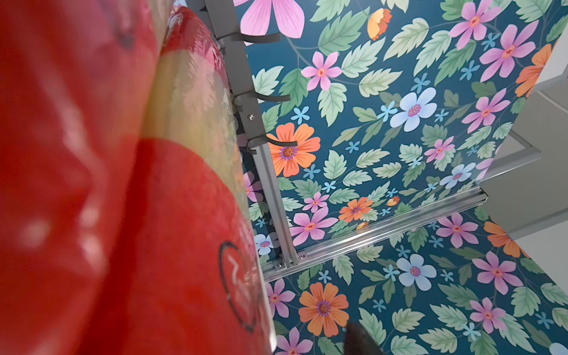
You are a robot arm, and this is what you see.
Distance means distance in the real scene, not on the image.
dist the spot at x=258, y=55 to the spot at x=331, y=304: 0.567 m
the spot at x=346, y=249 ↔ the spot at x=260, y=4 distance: 0.599 m
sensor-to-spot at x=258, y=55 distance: 0.398 m
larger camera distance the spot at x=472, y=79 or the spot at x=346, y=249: The spot at x=346, y=249
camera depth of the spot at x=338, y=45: 0.420 m
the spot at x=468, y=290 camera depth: 0.694 m
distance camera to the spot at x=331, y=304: 0.719 m
